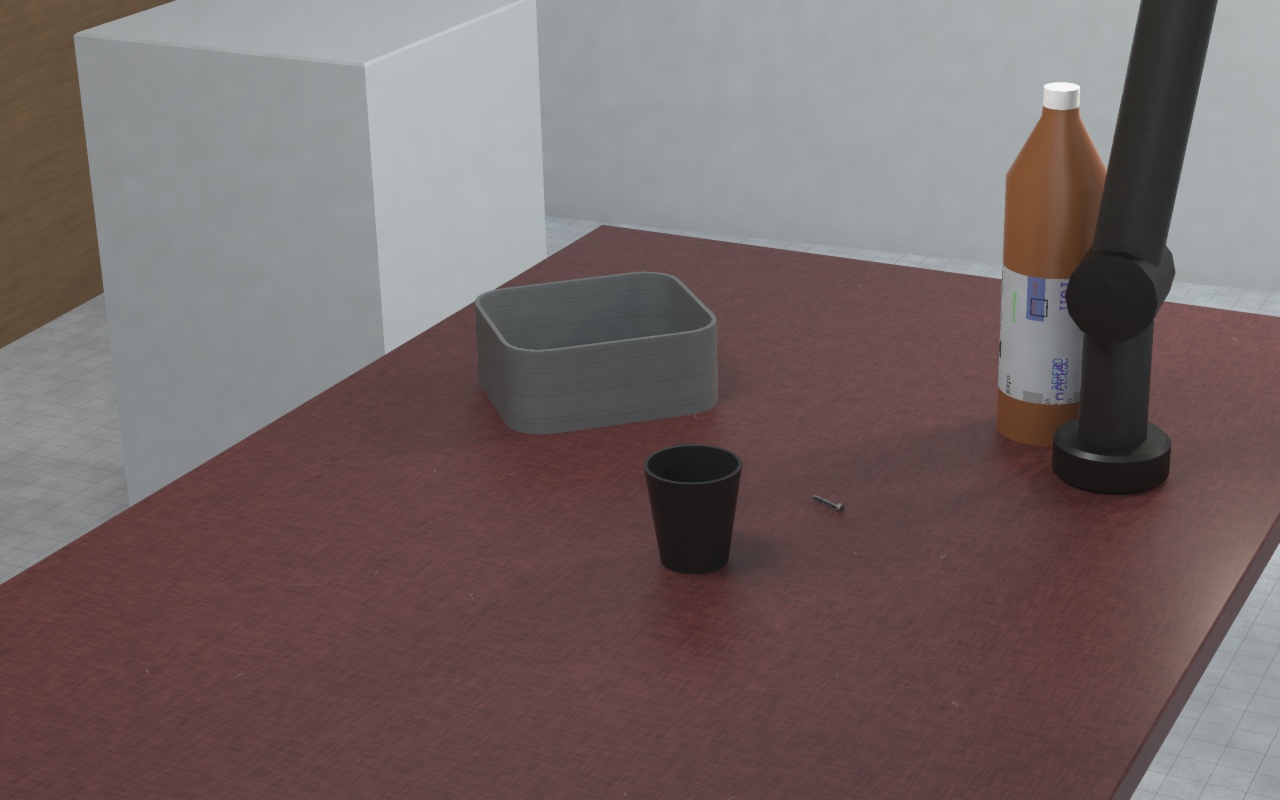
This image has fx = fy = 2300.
Question: distance from camera to the bin at pixel [596, 369]?
Answer: The photo places the bin at pixel [596, 369] at a depth of 2.05 metres.

Question: How much distance separates the camera from the bottle at pixel [1044, 268]?
Answer: The range from the camera to the bottle at pixel [1044, 268] is 1.95 metres.

Question: What's the camera depth reading for point [556, 346]?
Answer: Point [556, 346] appears at a camera distance of 2.23 metres.

